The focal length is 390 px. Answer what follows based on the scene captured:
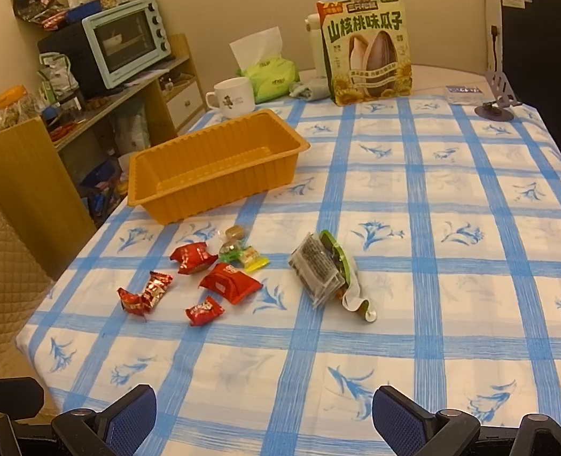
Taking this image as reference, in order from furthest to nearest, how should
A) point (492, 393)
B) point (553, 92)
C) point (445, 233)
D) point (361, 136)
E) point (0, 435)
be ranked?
point (553, 92), point (361, 136), point (445, 233), point (492, 393), point (0, 435)

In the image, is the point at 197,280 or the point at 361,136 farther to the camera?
the point at 361,136

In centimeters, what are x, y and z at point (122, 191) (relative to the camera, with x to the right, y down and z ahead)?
(-53.6, -13.9, 129.2)

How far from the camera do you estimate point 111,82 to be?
1.293m

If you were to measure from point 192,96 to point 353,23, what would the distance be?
3.500 ft

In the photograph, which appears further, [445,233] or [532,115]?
[532,115]

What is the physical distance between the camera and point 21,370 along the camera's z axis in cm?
83.5

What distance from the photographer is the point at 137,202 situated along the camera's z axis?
0.534 metres

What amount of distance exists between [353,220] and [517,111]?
550 millimetres

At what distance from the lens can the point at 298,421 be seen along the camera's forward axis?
0.310 m

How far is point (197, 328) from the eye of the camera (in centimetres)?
41.6

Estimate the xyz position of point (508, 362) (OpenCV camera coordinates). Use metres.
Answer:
(0.215, 0.115, 0.313)

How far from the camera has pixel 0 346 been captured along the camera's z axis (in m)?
0.918

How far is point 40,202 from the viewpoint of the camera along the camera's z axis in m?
1.100

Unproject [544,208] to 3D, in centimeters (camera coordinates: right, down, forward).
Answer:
(37.2, -4.4, 47.9)

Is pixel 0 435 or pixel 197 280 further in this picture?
pixel 197 280

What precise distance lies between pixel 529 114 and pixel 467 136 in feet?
0.758

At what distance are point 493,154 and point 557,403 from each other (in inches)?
17.95

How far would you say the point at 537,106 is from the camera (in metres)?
1.064

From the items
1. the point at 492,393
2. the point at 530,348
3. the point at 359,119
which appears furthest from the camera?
the point at 359,119

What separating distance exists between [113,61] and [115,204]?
0.556m

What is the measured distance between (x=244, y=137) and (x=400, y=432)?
2.240 ft

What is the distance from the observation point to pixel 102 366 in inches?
15.54
